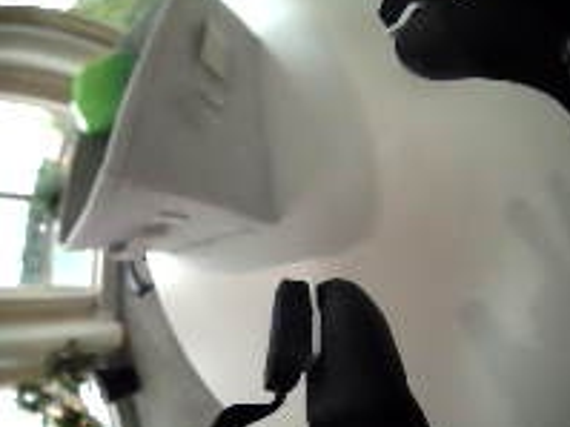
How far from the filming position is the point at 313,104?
0.213 m

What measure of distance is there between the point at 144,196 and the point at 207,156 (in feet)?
0.181

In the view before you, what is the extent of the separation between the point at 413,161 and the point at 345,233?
0.077 m

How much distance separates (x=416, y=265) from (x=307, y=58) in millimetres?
229

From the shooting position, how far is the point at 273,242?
204 mm

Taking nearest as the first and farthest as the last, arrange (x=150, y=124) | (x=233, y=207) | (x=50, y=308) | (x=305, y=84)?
(x=150, y=124) < (x=233, y=207) < (x=305, y=84) < (x=50, y=308)

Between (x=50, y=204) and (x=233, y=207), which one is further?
(x=50, y=204)

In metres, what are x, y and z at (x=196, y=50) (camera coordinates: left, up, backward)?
(0.064, 0.143, -0.156)

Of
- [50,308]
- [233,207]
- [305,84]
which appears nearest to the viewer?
[233,207]

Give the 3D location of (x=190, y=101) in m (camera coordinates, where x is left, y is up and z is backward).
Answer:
(0.061, 0.082, -0.139)

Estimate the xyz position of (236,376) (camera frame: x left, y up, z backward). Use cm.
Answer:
(4.1, -17.1, -19.0)

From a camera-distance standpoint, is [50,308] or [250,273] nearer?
[250,273]

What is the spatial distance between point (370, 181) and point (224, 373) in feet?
0.778

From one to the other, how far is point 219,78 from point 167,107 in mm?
77

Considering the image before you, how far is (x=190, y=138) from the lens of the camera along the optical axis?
0.440ft

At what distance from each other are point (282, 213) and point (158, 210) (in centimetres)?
11.0

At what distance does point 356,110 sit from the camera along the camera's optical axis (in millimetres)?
192

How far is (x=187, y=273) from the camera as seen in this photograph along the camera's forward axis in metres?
0.248

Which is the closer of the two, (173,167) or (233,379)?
(173,167)

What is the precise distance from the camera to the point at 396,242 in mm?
159

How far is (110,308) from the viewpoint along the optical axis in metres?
1.441

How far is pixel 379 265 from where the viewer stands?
161 millimetres

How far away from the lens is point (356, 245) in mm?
172
